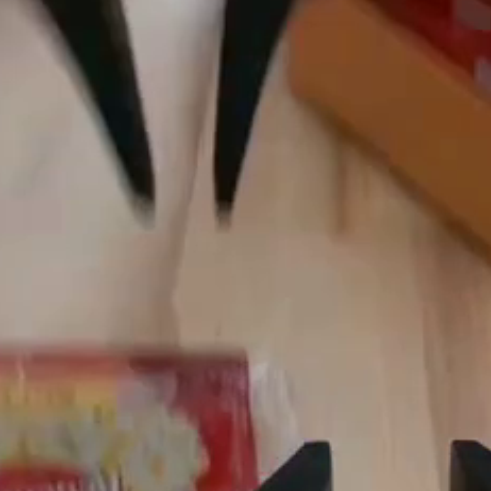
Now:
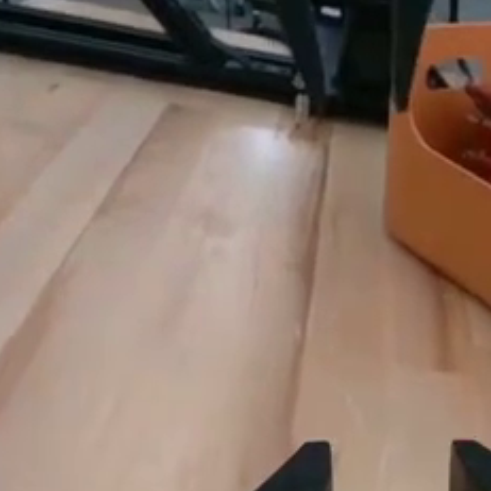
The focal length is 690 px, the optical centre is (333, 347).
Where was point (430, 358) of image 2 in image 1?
[326, 225]
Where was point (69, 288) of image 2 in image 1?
out of view
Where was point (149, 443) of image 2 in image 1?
[9, 312]
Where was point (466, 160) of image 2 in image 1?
[379, 1]
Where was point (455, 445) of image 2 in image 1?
on the gripper
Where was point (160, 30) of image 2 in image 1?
out of view
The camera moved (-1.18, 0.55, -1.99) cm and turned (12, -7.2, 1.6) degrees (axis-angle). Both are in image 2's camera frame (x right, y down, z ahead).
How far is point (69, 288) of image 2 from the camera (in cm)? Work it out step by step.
In image 1: out of view, so can't triangulate
Depth ≈ 36.3 cm
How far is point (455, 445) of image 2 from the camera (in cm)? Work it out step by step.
In image 1: it moves with the camera, so can't triangulate
Depth ≈ 11.5 cm
